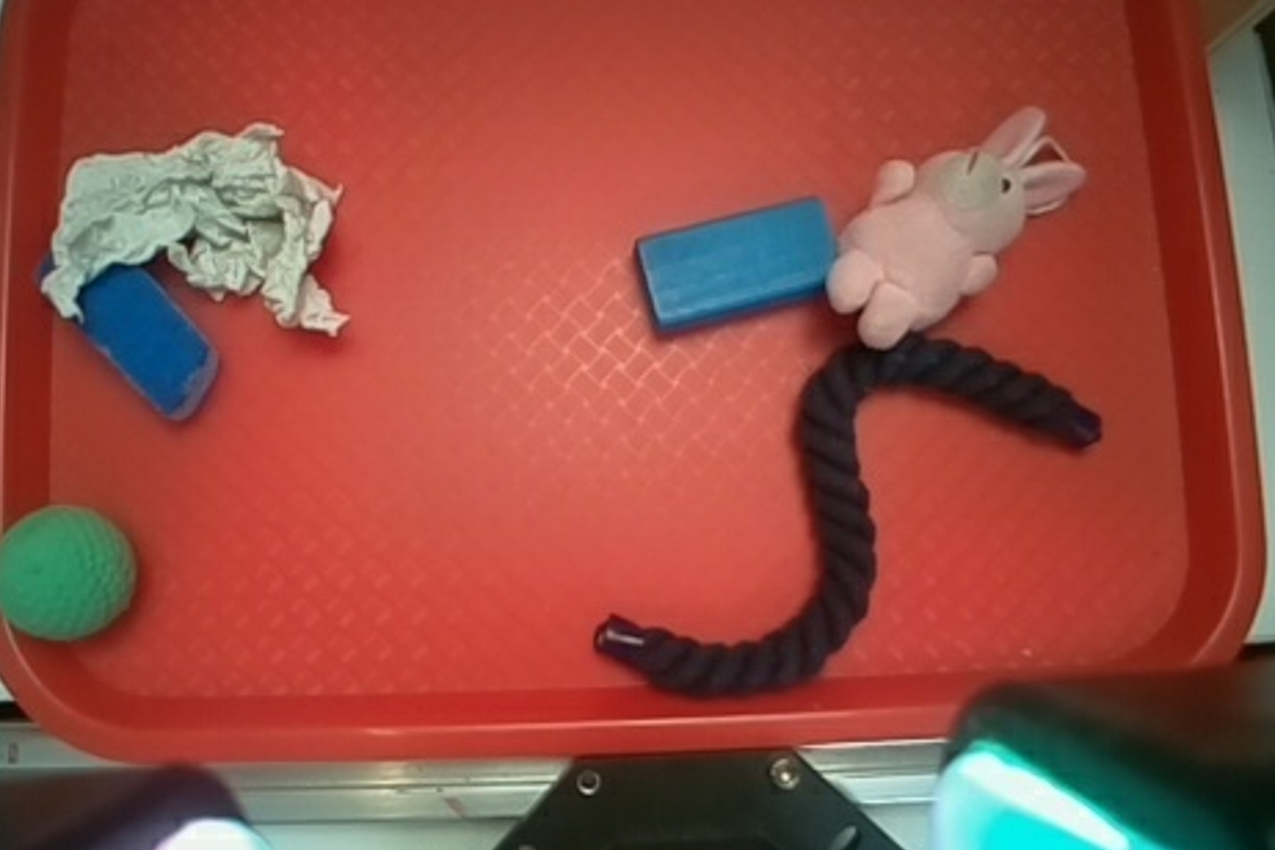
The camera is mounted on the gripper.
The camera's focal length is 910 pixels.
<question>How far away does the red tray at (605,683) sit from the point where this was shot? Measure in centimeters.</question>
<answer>31.3 cm</answer>
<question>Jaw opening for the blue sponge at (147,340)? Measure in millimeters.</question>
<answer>29 mm</answer>
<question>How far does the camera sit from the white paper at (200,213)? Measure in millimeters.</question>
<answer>312 mm</answer>
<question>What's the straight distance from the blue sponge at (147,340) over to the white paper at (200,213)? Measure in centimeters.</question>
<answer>4.8 cm</answer>
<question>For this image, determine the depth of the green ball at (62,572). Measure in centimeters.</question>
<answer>29.0 cm</answer>
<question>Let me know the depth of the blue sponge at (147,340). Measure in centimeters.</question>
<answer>30.9 cm</answer>
